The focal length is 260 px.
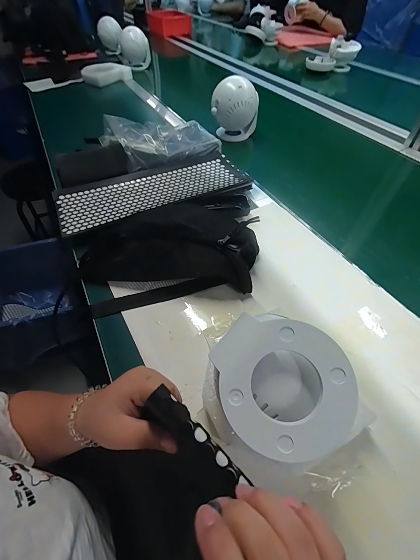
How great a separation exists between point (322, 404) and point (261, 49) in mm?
1554

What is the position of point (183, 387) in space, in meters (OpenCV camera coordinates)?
(-0.032, 0.127, 0.304)

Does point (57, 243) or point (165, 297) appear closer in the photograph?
point (165, 297)

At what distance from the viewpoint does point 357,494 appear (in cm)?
24.2

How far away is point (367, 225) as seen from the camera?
0.800 m

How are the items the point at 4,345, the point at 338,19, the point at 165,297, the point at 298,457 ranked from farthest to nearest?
the point at 338,19
the point at 4,345
the point at 165,297
the point at 298,457

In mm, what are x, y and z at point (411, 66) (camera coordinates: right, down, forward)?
(1238, -1313, 1581)

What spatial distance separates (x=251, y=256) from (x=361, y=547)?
0.322 metres

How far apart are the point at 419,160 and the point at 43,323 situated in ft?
4.041

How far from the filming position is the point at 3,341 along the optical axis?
90.4 cm

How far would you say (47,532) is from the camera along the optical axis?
0.207 metres

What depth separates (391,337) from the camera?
33.9 cm

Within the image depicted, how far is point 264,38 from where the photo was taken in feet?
3.961

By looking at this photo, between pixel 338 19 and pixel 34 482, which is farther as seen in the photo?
pixel 338 19

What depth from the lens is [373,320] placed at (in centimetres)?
35.3

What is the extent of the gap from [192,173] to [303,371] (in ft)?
1.539

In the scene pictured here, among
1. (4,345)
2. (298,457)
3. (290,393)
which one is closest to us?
(298,457)

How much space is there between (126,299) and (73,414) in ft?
0.535

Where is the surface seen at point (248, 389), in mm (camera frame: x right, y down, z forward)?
(28, 78, 183)

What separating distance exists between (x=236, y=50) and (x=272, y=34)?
0.969m

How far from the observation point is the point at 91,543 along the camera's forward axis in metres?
0.229

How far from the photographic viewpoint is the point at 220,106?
2.001ft
